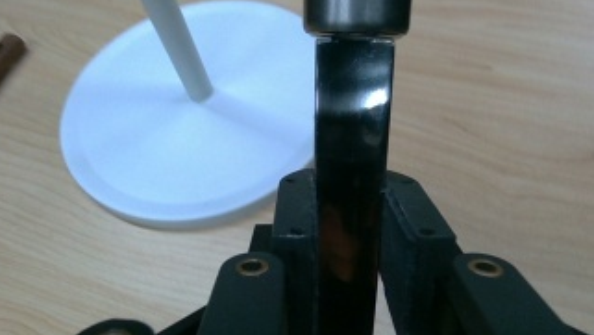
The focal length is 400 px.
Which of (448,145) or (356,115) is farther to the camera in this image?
(448,145)

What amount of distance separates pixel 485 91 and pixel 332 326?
247 mm

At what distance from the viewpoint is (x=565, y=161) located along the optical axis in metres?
0.25

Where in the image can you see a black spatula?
(346,158)

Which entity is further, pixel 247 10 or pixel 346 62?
pixel 247 10

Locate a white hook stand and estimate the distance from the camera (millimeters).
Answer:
(171, 123), 289 millimeters

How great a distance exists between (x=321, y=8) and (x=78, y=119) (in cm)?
27.6

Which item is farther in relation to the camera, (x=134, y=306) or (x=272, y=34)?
(x=272, y=34)

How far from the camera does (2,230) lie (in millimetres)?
271

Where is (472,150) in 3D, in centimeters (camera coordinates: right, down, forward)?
(11.5, -1.1, 25.9)

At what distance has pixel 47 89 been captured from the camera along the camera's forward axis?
33.7 cm

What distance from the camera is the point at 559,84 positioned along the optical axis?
0.28m

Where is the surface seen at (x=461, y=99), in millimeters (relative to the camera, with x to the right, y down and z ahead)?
(117, -49, 282)

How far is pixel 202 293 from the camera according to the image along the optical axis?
233 mm

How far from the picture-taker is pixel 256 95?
0.959ft

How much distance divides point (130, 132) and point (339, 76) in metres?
0.24

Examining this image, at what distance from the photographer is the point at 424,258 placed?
7.3 cm

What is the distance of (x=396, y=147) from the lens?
0.27m
